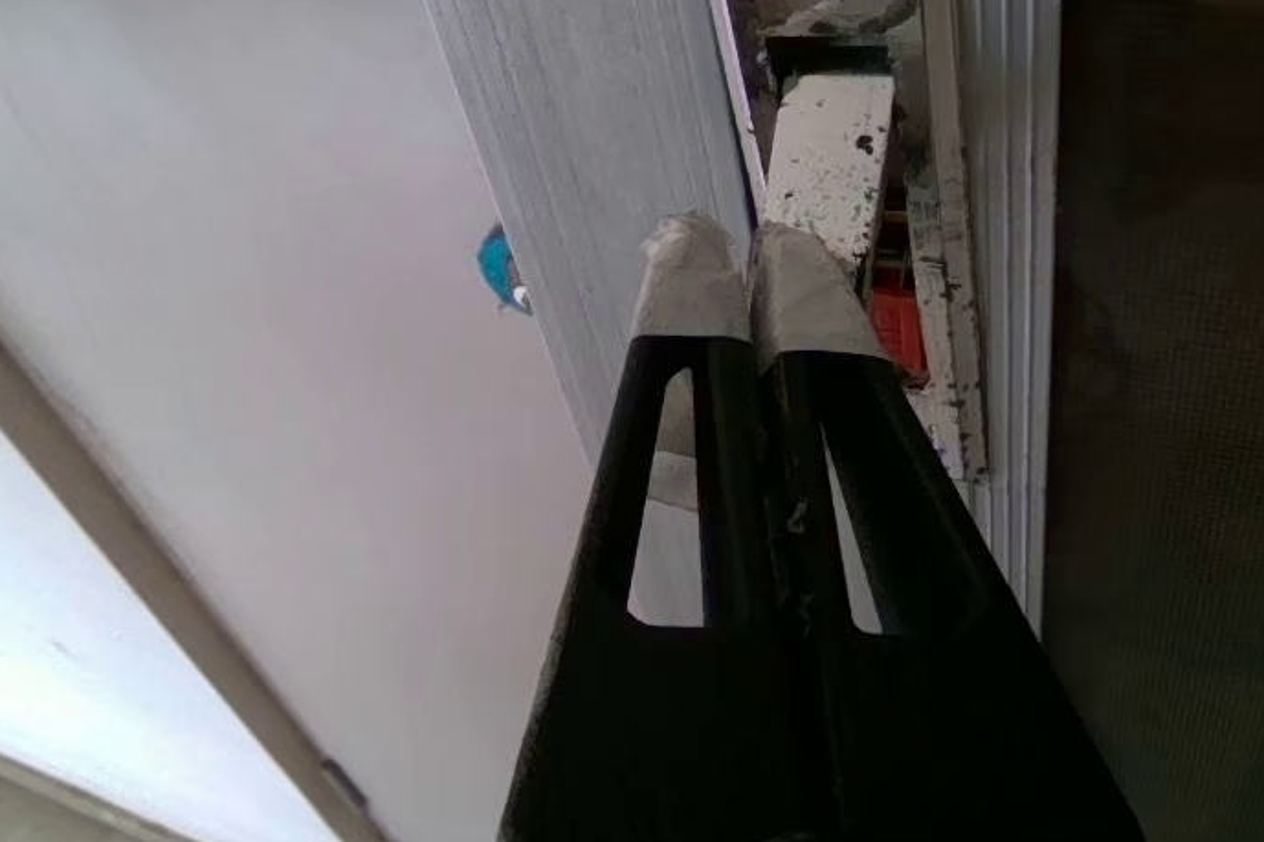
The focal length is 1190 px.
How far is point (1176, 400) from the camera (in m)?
0.163
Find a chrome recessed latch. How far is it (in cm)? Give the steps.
Pixel: (839, 151)
Opposite edges: (749, 178), (961, 161)
Size in pixels = √((961 − 749)² + (178 − 161)²) = 213 px
Actual size ≈ 2.6 cm
Distance = focal length × actual size / size in pixels = 1190 × 2.6 / 213 = 14.5 cm
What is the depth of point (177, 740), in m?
1.259
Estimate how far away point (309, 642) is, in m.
1.006
